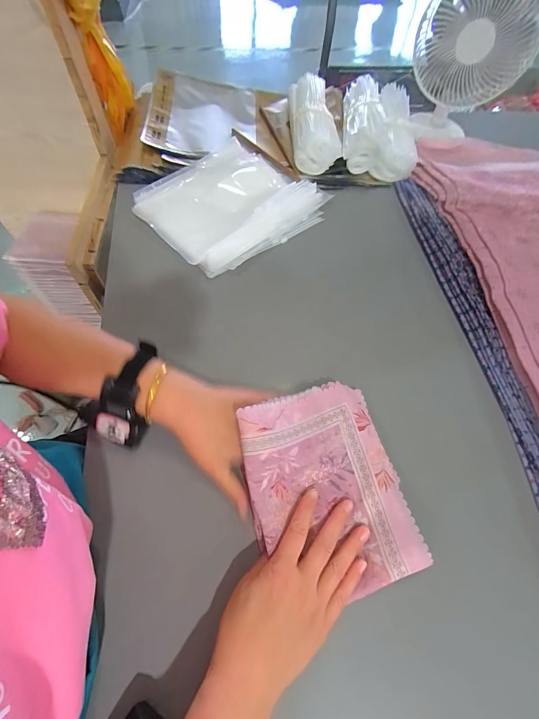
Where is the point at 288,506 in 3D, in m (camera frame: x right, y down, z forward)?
(0.020, 0.153, 0.341)

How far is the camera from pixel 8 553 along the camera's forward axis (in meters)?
0.195

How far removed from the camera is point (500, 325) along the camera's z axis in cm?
44.5

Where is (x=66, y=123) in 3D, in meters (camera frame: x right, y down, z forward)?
(-0.358, -0.417, 0.581)

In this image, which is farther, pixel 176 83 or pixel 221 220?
pixel 176 83

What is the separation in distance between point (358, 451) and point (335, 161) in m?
0.515

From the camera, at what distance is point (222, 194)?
0.562 m

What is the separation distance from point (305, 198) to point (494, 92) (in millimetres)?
401

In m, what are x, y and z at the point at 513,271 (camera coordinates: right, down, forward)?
(0.349, -0.126, 0.471)

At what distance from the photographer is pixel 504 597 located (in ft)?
1.458

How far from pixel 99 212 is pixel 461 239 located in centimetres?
59.4

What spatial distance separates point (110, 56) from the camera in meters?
0.521

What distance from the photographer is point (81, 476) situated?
0.368 metres

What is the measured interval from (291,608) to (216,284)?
0.413 metres

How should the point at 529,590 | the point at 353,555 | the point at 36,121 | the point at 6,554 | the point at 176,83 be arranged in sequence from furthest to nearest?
the point at 176,83
the point at 36,121
the point at 529,590
the point at 353,555
the point at 6,554

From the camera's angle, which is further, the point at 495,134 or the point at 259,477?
the point at 495,134

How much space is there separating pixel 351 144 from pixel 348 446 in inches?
19.90

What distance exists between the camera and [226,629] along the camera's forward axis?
0.911ft

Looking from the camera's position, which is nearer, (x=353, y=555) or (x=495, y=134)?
(x=353, y=555)

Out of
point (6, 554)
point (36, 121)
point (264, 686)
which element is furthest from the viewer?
point (36, 121)

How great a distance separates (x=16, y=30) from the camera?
1.526ft

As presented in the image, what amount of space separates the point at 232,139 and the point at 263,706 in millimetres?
757

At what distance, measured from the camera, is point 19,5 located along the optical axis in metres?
0.439
